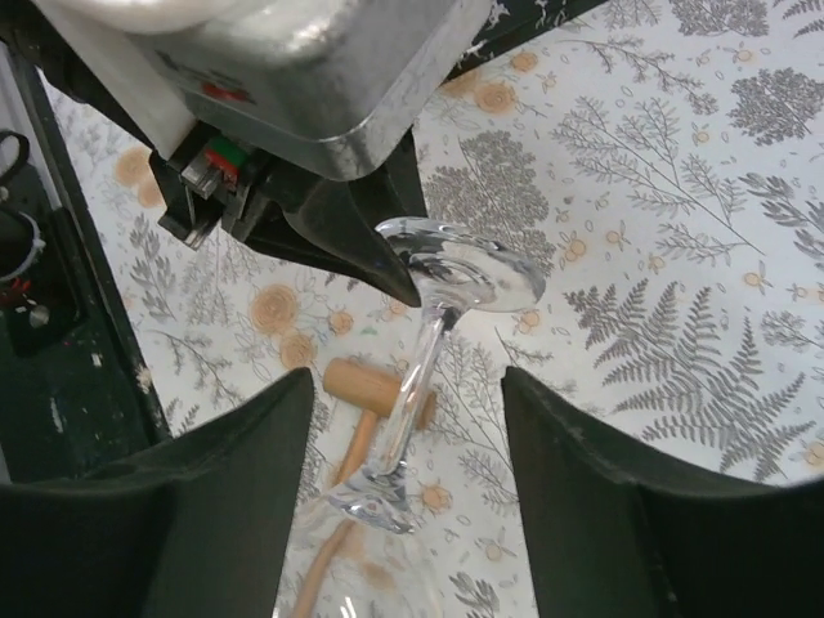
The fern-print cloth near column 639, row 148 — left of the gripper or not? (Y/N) N.
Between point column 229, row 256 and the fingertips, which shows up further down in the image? The fingertips are further down in the image.
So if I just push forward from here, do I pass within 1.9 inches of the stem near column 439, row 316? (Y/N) Y.
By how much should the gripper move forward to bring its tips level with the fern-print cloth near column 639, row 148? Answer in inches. The fern-print cloth near column 639, row 148 is 9.5 inches ahead.
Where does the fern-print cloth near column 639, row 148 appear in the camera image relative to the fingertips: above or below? The fern-print cloth near column 639, row 148 appears above the fingertips in the camera image.
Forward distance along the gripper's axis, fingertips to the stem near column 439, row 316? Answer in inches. 1.9 inches along the approach axis.
